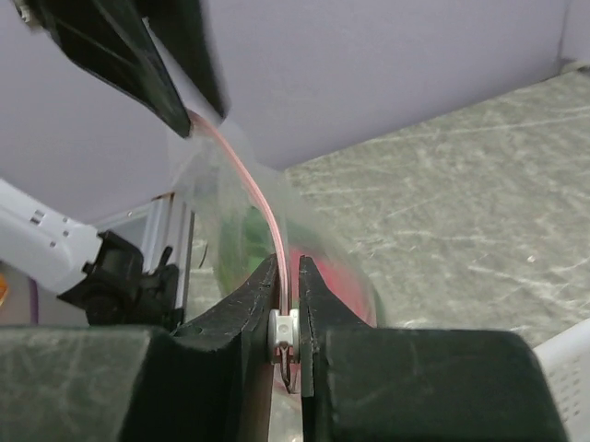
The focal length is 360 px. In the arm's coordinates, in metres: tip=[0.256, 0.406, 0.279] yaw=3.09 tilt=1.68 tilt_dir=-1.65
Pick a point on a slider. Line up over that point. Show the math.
Slider: pixel (284, 328)
Where the gripper would land: below the picture
Offset right in the picture ≈ 0.007 m
Offset up in the picture ≈ -0.042 m (as if seen from straight overhead; perspective puts the point's pixel above the landing spot)
Picture right, in the arm's axes = (cos(yaw), sin(yaw)) = (cos(3.09), sin(3.09)) = (-0.999, 0.052)
Picture up, in the arm's axes = (-sin(yaw), cos(yaw)) = (-0.052, -0.999)
Move = offset right × picture right + offset up × picture up = 0.007 × (-0.999, 0.052) + (-0.042) × (-0.052, -0.999) = (-0.005, 0.042) m
Target = tip + move = (0.256, 0.406) + (-0.005, 0.042) = (0.251, 0.448) m
Distance to move = √((-0.005)² + 0.042²) = 0.042 m
Lined up already (within 0.02 m)? 0.042 ≥ 0.02, so no
